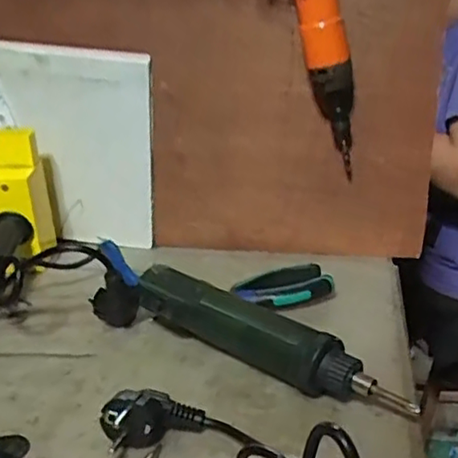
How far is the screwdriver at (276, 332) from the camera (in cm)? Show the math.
Opposite edges: (139, 275), (417, 414)
Physical size parallel to the image plane: about 22.8 cm
Size in the image = sqrt((417 - 139)^2 + (414 - 275)^2) = 311 px
Focal length: about 630 px
Depth = focal length * physical size / size in the image = 630 * 22.8 / 311 = 46.2 cm
